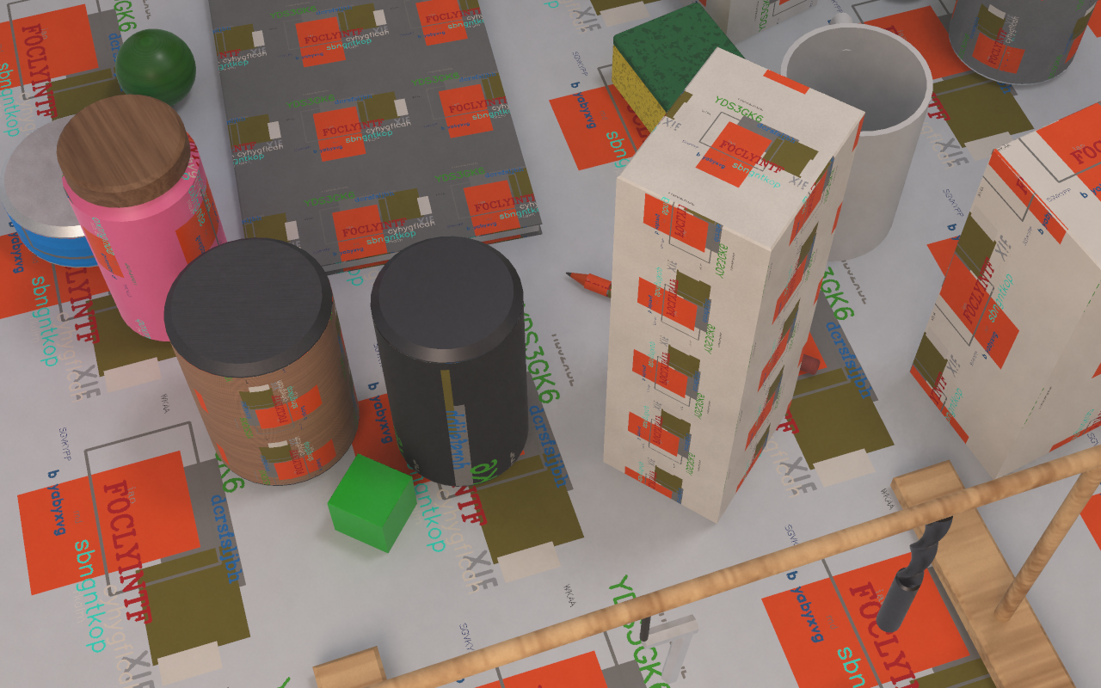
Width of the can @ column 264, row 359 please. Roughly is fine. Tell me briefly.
Looks like 7 cm.
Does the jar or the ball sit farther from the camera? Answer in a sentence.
The ball, it's more distant.
